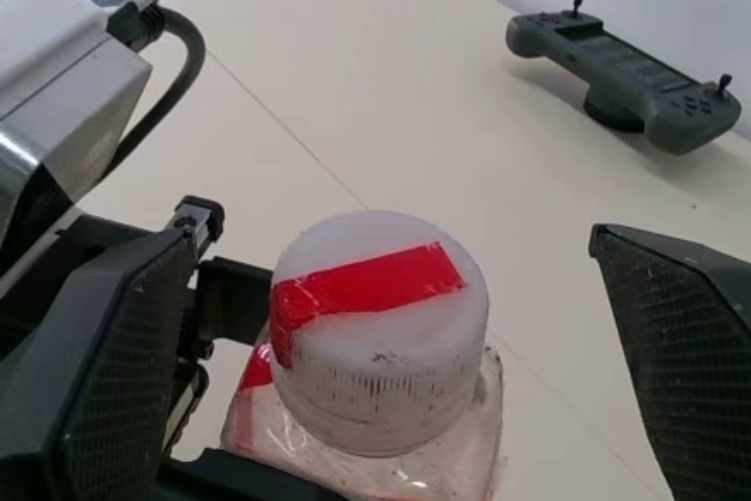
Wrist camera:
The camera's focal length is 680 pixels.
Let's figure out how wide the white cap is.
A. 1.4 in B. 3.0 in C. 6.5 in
A
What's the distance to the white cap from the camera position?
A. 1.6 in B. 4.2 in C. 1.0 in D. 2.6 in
B
